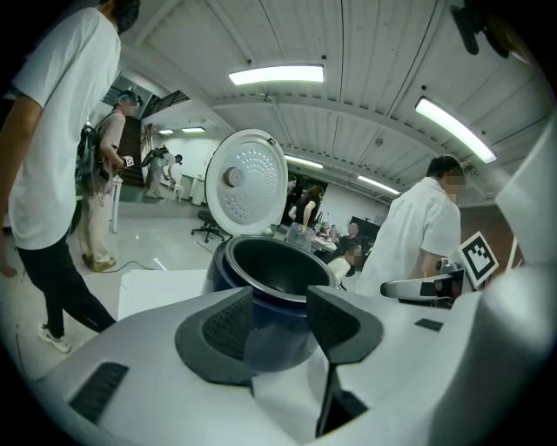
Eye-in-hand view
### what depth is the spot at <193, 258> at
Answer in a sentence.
Its depth is about 5.3 feet.

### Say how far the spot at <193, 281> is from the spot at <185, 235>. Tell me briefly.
Best guess: 7.0 feet.

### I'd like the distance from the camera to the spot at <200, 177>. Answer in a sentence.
I'd estimate 11.1 feet.

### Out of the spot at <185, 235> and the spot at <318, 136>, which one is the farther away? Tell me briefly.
The spot at <318, 136>, by depth.

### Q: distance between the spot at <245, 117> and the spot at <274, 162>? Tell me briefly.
Roughly 11.1 feet in a straight line.

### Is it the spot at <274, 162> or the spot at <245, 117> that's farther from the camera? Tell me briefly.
The spot at <245, 117>, by depth.

